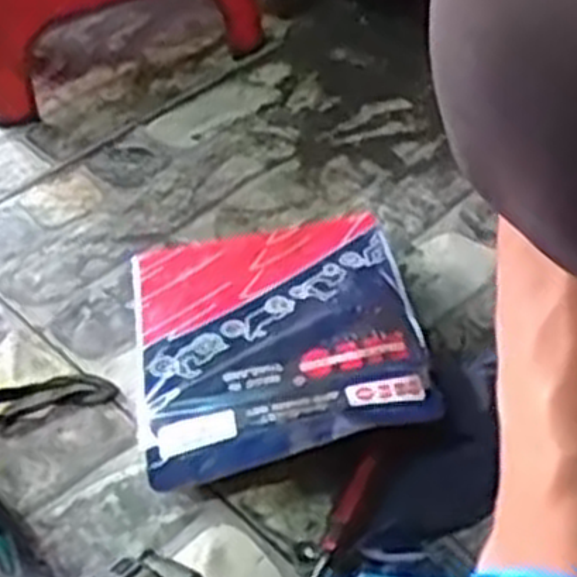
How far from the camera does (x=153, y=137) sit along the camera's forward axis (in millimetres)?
828

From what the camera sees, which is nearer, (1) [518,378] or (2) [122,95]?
(1) [518,378]

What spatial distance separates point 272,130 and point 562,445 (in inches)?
20.24

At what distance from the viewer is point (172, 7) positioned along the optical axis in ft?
3.200

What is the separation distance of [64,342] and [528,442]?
0.382 m

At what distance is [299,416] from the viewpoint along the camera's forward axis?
0.540 metres

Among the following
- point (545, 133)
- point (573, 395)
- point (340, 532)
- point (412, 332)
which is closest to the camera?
point (545, 133)

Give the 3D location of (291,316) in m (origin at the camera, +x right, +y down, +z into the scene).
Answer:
(0.002, 0.016, 0.614)

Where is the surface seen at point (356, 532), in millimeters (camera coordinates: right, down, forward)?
(34, 121, 523)

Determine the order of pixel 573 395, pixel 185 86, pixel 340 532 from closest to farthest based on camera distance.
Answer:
pixel 573 395, pixel 340 532, pixel 185 86

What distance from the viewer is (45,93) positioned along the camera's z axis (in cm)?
86.9

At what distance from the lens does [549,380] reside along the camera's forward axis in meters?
0.355

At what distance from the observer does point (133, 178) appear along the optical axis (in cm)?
79.0

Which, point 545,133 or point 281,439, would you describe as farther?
point 281,439

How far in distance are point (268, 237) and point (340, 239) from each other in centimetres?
5.0

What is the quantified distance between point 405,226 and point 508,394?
1.159ft

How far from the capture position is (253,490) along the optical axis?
22.37 inches

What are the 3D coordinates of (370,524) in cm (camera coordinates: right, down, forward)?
(4.1, 11.8, 52.6)

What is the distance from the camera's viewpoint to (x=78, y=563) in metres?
0.542

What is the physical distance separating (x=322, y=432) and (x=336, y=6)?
20.03 inches

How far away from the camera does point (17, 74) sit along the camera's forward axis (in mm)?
816

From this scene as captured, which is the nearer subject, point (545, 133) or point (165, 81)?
point (545, 133)

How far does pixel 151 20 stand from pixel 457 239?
41.8 centimetres
